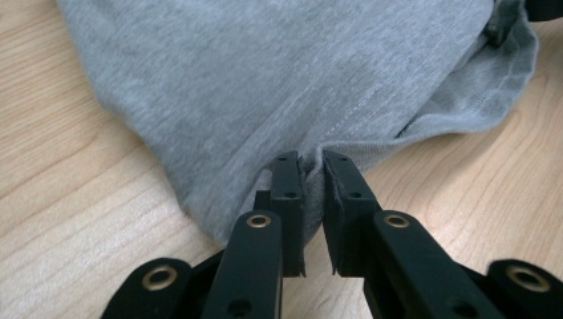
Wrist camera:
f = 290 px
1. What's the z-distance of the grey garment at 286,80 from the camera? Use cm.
12.2
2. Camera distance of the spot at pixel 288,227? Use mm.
75
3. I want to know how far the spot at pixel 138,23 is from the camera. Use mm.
113
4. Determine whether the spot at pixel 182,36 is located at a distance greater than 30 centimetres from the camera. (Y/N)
N
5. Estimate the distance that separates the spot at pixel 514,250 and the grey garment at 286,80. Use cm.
12.6
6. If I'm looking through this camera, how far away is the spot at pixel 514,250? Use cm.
12.8
